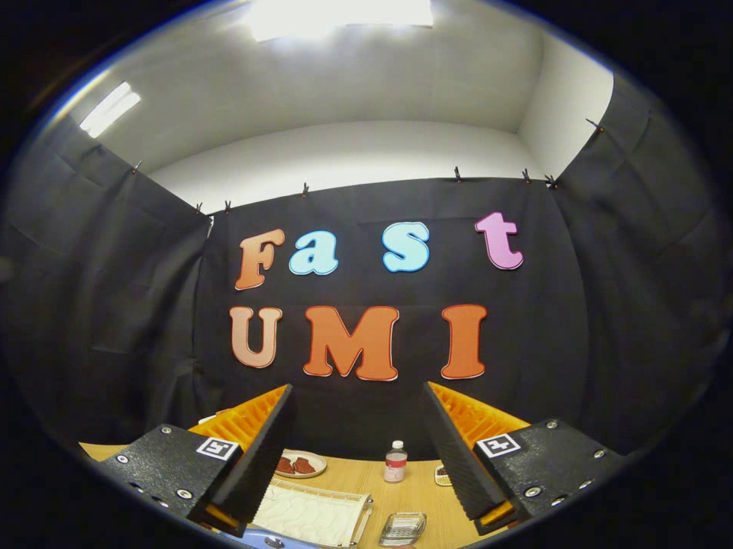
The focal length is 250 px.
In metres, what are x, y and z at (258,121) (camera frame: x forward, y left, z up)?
(1.704, 0.961, 1.623)

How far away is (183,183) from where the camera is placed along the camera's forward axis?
1.828 metres

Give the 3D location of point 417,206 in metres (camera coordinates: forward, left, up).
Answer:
(1.022, -0.219, 0.337)

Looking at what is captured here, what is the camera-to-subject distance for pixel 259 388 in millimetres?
824

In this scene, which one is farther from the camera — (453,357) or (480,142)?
(480,142)

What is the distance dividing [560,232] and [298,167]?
1666 millimetres

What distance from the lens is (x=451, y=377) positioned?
28.16 inches

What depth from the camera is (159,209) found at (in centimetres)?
93.9

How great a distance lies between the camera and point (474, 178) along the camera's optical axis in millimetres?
1036

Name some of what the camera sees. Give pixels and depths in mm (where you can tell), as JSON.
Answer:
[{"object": "wooden desk", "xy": [408, 499]}, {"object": "white ceiling", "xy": [350, 76]}, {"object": "white wall", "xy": [350, 155], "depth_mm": 1603}]

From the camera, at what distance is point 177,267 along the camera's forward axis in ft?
3.261

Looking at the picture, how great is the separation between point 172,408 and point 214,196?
1706 millimetres

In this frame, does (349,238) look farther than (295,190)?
No

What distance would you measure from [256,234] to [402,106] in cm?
173.4

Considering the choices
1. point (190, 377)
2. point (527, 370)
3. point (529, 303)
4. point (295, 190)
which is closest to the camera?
point (527, 370)

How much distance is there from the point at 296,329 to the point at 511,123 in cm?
262.4

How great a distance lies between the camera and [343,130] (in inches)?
69.79

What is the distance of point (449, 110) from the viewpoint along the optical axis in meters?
1.628
